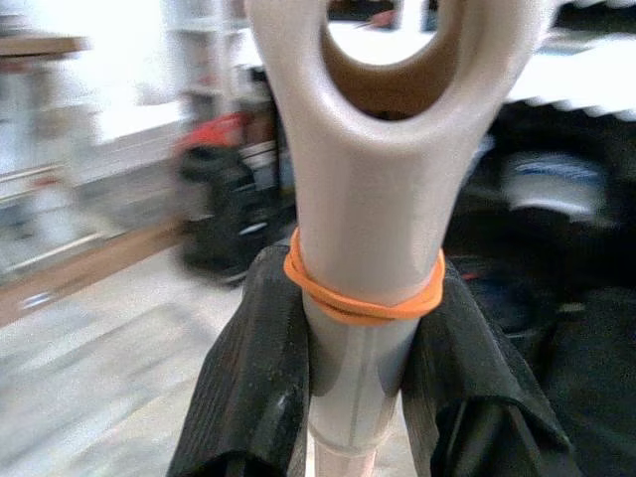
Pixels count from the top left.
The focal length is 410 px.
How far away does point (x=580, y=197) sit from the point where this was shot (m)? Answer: 0.834 meters
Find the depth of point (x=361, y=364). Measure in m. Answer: 0.071 meters
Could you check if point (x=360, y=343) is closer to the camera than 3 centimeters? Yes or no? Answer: No
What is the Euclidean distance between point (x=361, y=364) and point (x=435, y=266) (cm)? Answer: 2.2 centimeters
